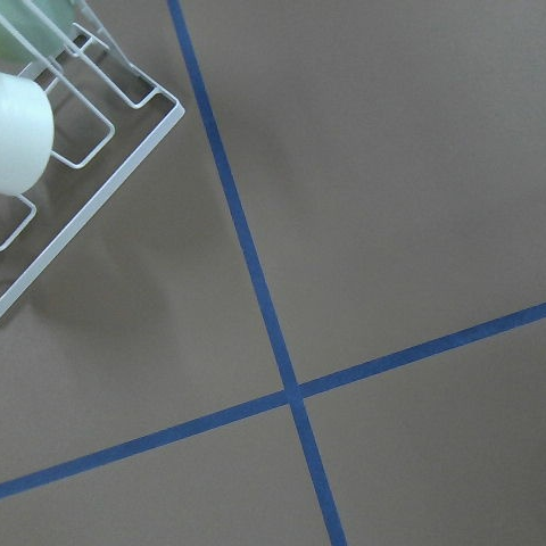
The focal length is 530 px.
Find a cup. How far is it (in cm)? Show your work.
Location: (5, 110)
Edge pixels: (5, 74), (5, 193)
Apparent size = 193 - 74 = 119 px
Actual size: about 7.1 cm
Depth = focal length * actual size / apparent size = 530 * 7.1 / 119 = 31.6 cm
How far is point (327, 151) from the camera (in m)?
0.405
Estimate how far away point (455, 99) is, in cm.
40.4
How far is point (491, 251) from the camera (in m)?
0.375
